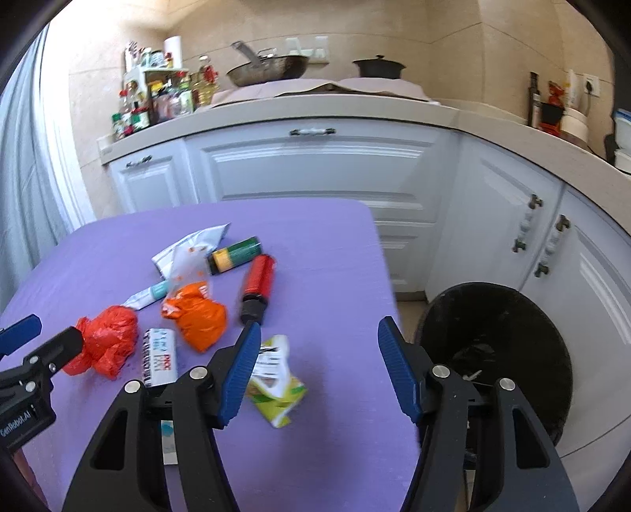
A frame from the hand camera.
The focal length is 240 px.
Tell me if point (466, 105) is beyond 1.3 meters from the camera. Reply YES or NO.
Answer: NO
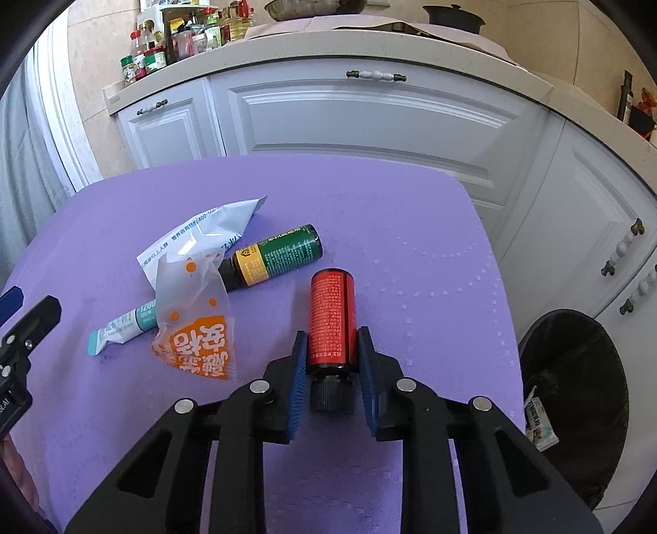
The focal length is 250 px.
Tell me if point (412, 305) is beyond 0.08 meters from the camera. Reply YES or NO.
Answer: YES
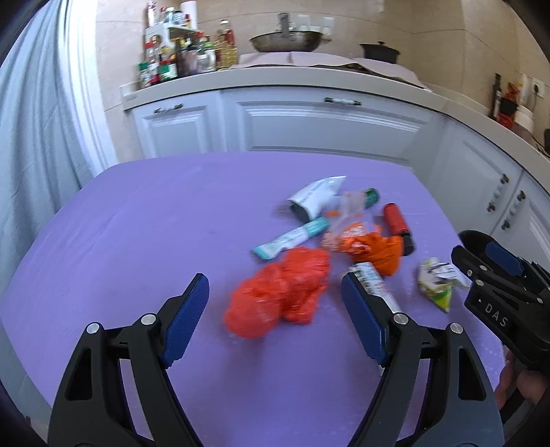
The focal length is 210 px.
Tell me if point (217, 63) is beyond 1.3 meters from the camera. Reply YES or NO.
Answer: NO
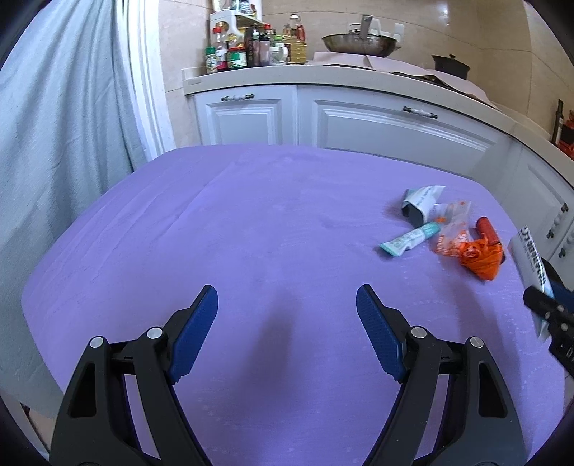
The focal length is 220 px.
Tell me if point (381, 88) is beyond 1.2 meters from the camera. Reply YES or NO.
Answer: NO
